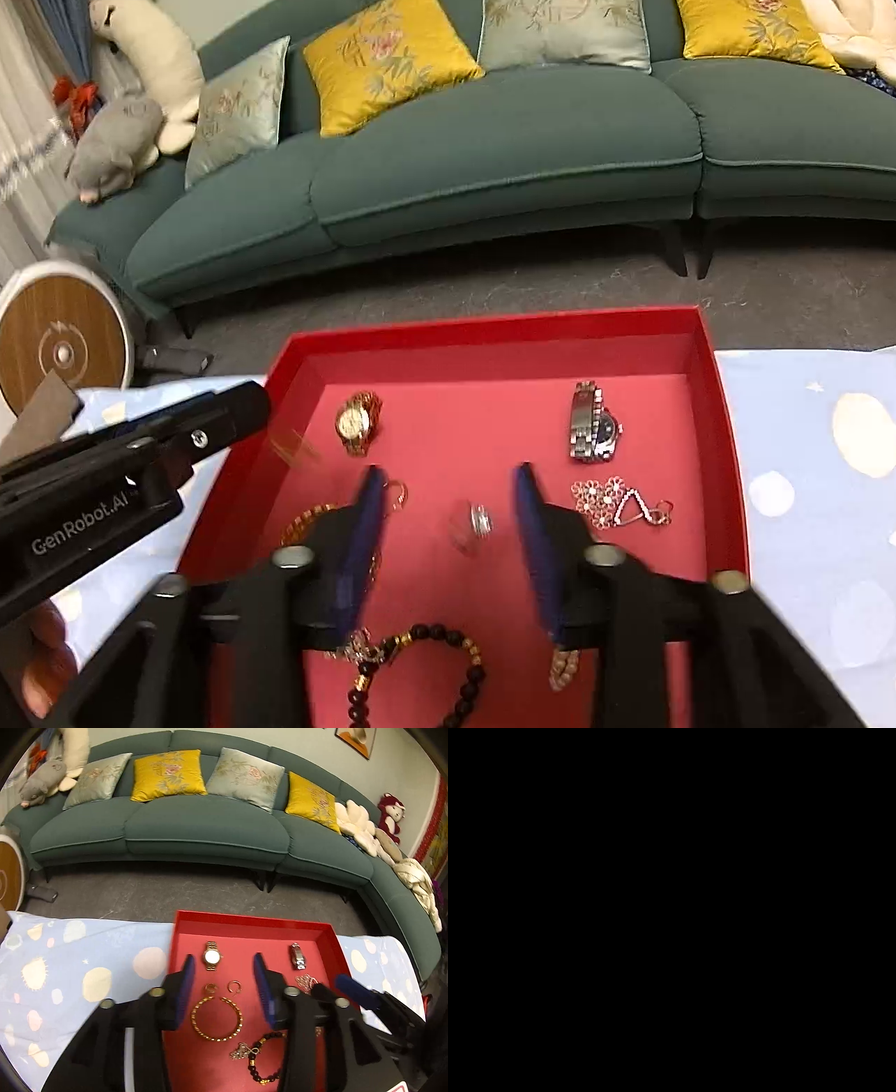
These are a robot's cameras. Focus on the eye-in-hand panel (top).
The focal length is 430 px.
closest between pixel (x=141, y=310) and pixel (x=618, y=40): Pixel (x=618, y=40).
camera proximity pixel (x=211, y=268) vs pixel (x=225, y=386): Pixel (x=225, y=386).
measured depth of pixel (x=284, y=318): 112.9 centimeters.
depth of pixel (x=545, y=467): 20.3 centimeters.
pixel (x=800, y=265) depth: 69.3 centimeters.
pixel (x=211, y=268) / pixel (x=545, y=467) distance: 93.8 centimeters.
